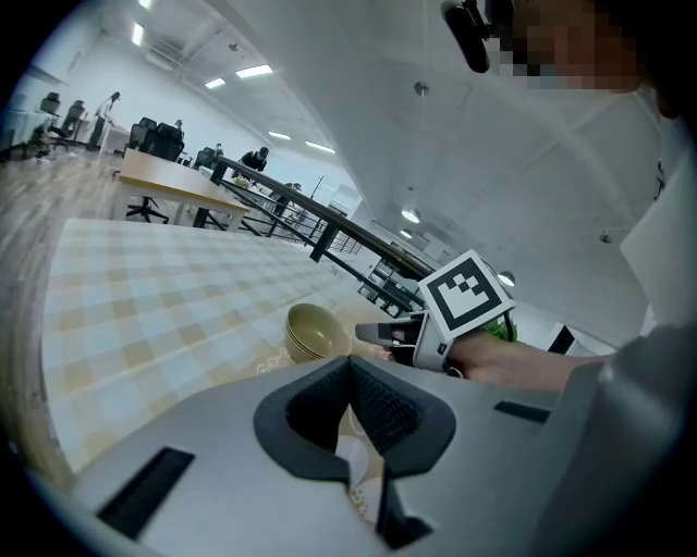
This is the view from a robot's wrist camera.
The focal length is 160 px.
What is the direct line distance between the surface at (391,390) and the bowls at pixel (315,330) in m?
0.25 m

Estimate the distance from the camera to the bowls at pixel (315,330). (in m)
0.30 m

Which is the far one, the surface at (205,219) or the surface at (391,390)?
the surface at (205,219)

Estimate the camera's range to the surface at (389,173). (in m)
3.87 m

